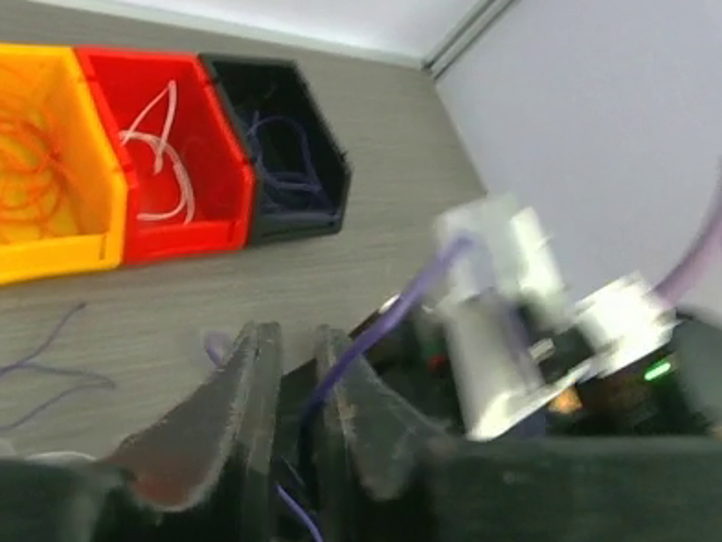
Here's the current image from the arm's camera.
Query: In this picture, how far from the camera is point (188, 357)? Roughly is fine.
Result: The camera sees point (188, 357) at a depth of 59 cm.
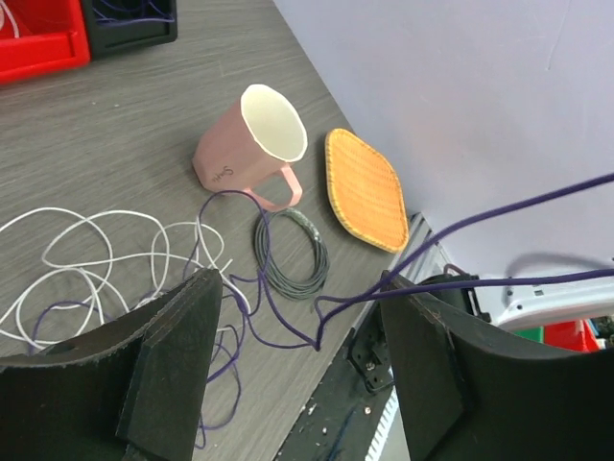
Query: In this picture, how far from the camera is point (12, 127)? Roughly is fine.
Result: The camera sees point (12, 127) at a depth of 30 cm.
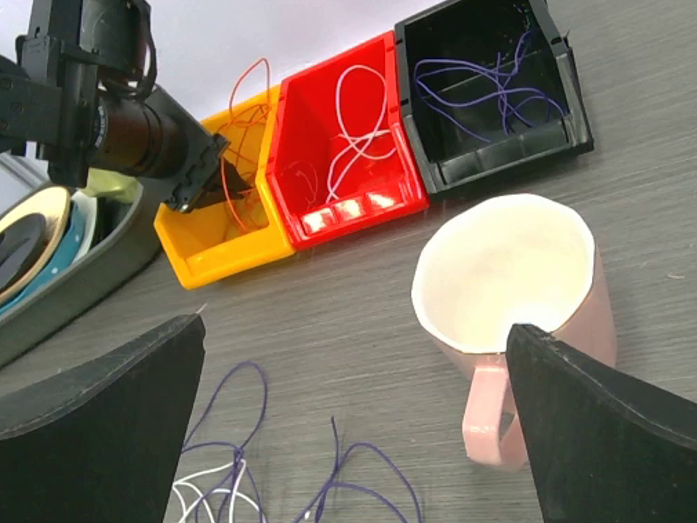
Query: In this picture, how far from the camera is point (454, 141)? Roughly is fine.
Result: The camera sees point (454, 141) at a depth of 46 cm.
